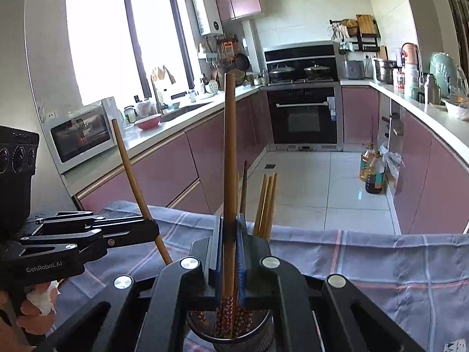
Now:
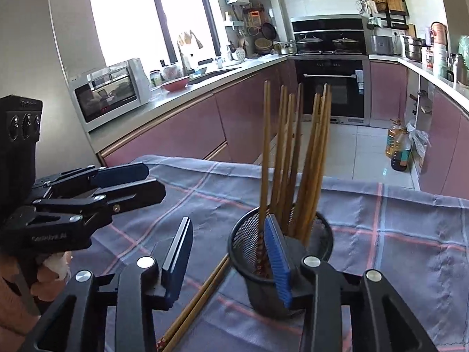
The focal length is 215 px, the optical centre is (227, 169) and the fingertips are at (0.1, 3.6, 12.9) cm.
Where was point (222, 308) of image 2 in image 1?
[190, 351]
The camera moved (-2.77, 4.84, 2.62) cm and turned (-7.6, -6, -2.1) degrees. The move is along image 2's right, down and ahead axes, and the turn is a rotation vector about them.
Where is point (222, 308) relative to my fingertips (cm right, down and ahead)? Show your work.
Match in image 1: (190, 351)
Lens distortion: too large to triangulate
Depth ≈ 20.9 cm
Right of the camera ≈ -0.6 cm
Down from the camera ≈ 15.9 cm
From the fingertips = (right, down, depth) - fingertips = (-0.6, 15.9, 20.9) - (0.1, 3.6, 12.9) = (-0.7, 12.3, 8.0) cm
Would closing now pinch that exact spot? no
